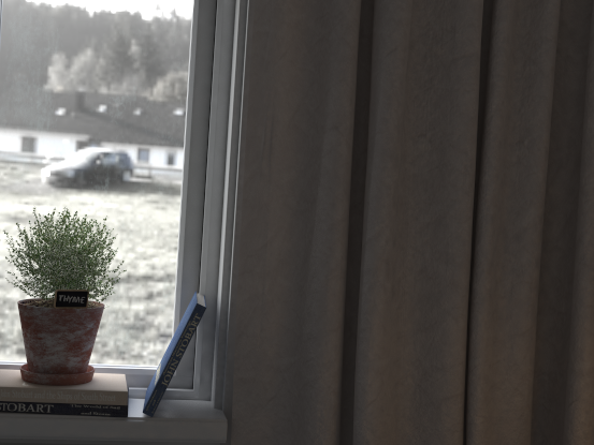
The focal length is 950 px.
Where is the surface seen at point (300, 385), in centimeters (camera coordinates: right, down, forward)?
(1, 29, 170)

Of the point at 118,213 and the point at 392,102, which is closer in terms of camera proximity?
the point at 392,102

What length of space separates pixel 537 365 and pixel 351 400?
37 centimetres

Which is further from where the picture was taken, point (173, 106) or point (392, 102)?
point (173, 106)

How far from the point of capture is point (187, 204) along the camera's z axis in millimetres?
1861

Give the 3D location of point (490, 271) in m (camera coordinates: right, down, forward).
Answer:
(0.35, 0.09, 1.72)

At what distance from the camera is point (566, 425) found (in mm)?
1719

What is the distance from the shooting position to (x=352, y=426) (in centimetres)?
175

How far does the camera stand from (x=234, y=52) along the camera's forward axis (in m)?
1.80

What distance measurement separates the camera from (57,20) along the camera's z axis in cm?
183

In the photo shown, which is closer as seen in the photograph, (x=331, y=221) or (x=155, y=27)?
(x=331, y=221)

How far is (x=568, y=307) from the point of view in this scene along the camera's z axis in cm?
179

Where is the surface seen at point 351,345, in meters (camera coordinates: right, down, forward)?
(0.10, 0.23, 1.75)

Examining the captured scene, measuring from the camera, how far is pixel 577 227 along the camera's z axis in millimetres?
1738

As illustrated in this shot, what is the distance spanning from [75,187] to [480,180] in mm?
772

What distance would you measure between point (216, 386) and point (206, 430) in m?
0.11

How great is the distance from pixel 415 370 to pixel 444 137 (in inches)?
16.7

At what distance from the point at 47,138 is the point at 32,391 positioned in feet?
1.62

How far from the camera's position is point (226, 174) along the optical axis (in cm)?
182

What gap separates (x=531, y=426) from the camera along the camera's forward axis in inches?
69.5

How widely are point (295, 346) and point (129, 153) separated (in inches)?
20.0
